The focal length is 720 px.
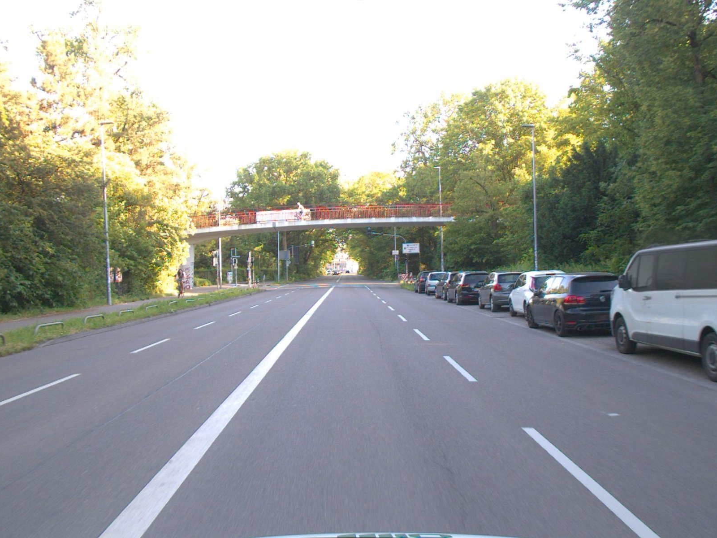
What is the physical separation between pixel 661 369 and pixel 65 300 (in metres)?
26.2

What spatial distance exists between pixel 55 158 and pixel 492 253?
34852 millimetres

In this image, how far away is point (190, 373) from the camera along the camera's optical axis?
1099cm

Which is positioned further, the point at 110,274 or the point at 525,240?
the point at 525,240

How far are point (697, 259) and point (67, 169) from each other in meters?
24.8

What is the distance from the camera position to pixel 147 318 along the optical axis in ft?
85.4

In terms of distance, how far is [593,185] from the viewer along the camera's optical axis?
111 ft

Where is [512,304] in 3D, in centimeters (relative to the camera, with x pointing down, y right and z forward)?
(117, 527, 2480)

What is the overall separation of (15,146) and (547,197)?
25499 mm

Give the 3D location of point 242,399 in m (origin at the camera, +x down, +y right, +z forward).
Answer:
(1.49, -1.38, 8.63)

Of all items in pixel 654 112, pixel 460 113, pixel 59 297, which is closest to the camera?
pixel 654 112

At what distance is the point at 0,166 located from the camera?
2510 centimetres

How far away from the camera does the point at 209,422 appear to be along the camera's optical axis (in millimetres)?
7331

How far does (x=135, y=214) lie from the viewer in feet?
152

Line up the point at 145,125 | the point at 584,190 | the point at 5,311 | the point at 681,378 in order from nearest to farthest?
the point at 681,378 → the point at 5,311 → the point at 584,190 → the point at 145,125

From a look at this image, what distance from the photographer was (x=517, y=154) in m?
73.6

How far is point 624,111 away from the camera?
40104 millimetres

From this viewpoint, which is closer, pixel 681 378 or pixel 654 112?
pixel 681 378

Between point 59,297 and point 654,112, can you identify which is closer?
point 654,112

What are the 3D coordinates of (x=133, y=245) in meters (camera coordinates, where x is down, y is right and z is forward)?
(-1.32, -13.66, 43.82)

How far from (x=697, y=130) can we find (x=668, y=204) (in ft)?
6.82

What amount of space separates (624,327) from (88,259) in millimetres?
26792

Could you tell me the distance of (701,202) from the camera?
23.5 metres
